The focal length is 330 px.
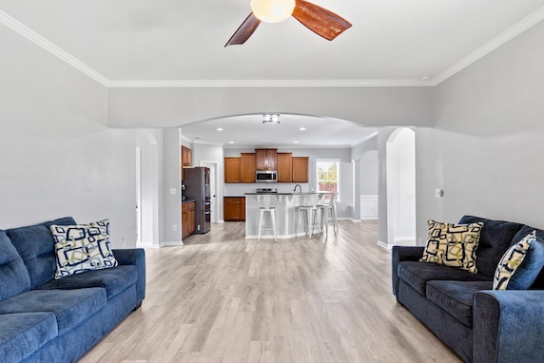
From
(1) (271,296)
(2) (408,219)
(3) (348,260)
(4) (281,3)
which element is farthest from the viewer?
(2) (408,219)

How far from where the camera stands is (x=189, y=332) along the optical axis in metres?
2.73

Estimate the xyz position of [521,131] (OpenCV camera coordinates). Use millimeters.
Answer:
(2264, -452, 3012)

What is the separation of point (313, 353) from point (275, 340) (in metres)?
0.34

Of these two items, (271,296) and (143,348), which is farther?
(271,296)

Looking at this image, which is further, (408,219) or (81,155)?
(408,219)

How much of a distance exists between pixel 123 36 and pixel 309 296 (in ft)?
10.7

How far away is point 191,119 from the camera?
4643 mm

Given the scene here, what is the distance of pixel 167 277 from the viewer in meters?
4.36

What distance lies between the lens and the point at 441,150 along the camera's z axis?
4.47m

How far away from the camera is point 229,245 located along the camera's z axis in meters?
6.59

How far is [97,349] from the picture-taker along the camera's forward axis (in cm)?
246

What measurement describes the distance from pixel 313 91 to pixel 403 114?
1310 mm

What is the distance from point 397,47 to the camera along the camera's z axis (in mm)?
3470

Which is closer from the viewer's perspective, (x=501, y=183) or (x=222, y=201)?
(x=501, y=183)

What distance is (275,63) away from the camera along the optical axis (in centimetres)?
390

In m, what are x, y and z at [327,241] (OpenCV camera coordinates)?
(1.17, 1.28, 6.95)

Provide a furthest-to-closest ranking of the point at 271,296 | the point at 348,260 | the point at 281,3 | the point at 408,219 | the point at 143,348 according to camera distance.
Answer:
the point at 408,219 > the point at 348,260 > the point at 271,296 > the point at 143,348 > the point at 281,3

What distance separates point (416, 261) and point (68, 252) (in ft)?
10.6

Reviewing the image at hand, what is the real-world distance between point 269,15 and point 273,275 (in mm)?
3351

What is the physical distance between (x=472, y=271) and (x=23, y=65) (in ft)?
14.5

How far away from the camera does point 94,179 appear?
4175 mm

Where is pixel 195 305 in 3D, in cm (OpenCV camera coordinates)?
(-77, 125, 331)
